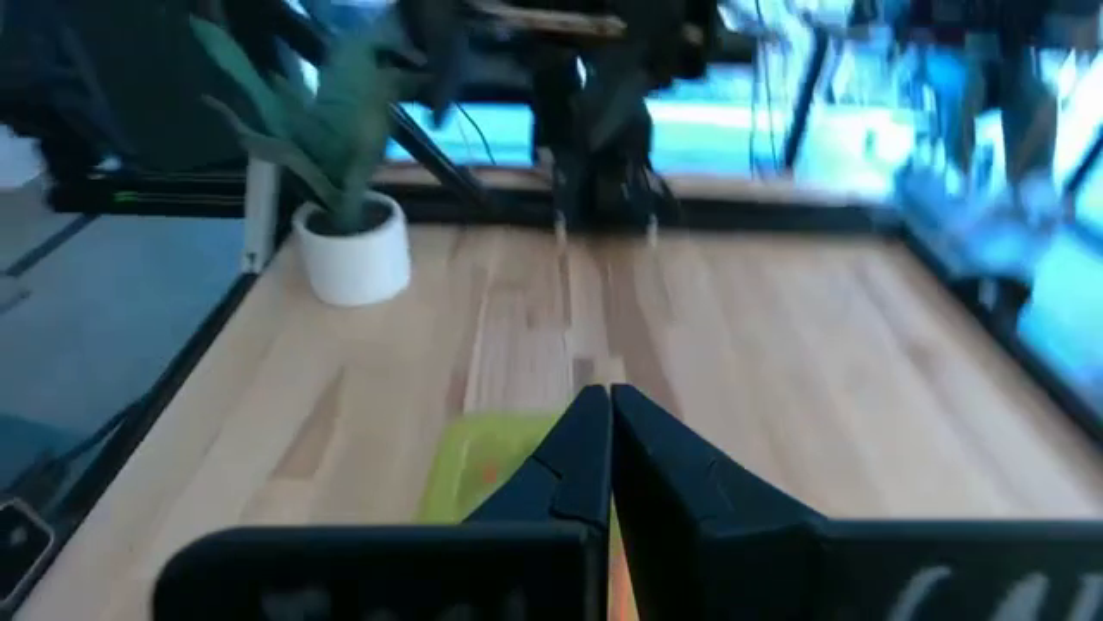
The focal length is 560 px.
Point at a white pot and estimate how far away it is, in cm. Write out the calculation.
Pixel: (357, 264)
Opposite edges: (304, 260), (407, 240)
Apparent span = √((407 - 304)² + (260 - 240)²) = 105 px
Real span ≈ 9.5 cm
Depth = focal length × real span / apparent span = 560 × 9.5 / 105 = 50.7 cm
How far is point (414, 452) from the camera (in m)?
0.403
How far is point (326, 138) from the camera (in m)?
0.464
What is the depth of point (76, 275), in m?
0.548
